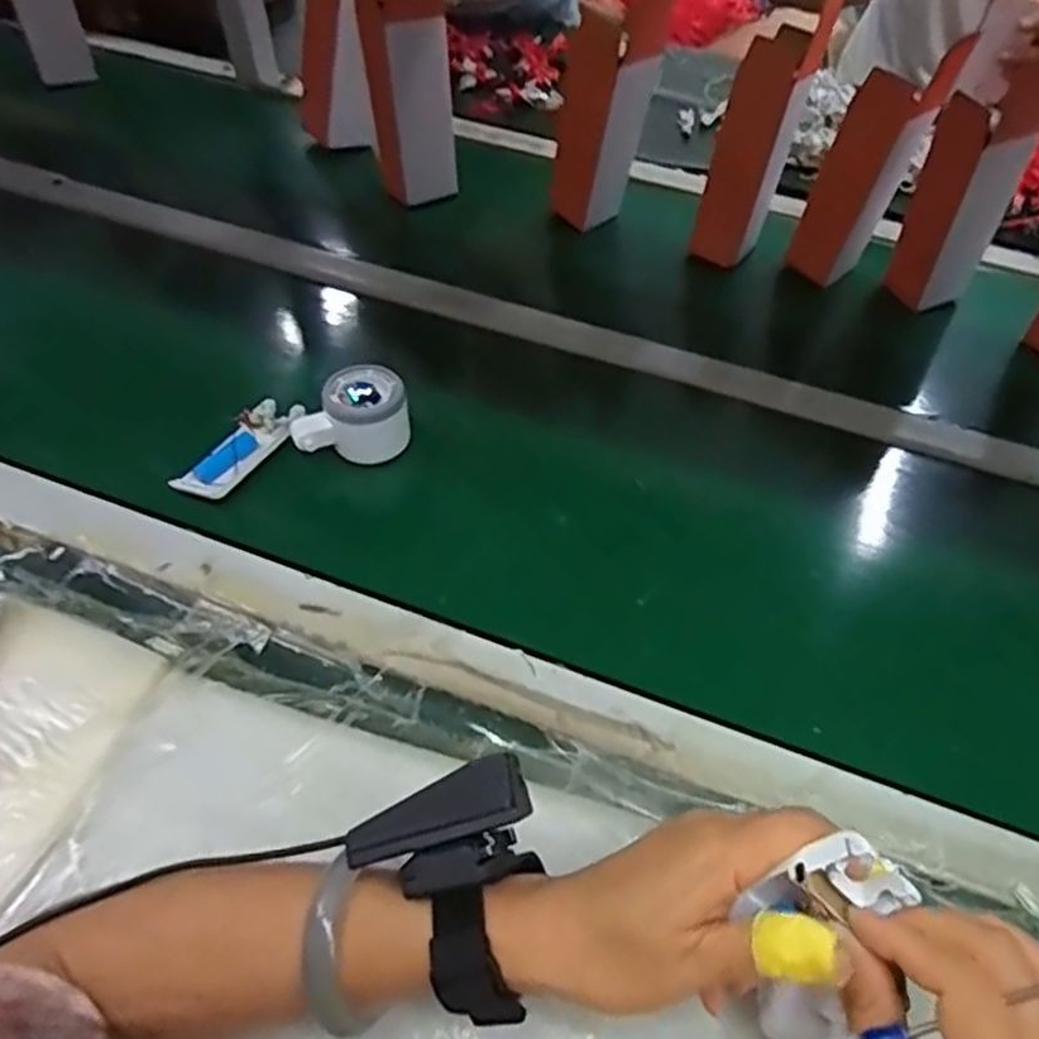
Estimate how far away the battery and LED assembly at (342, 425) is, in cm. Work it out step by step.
Opposite edges: (168, 482), (411, 429)
Actual size ~ 18.8 cm
Apparent size = sqrt((411 - 168)**2 + (482 - 429)**2) = 249 px
Focal length ~ 770 px
Distance = focal length * actual size / apparent size = 770 * 18.8 / 249 = 58.1 cm
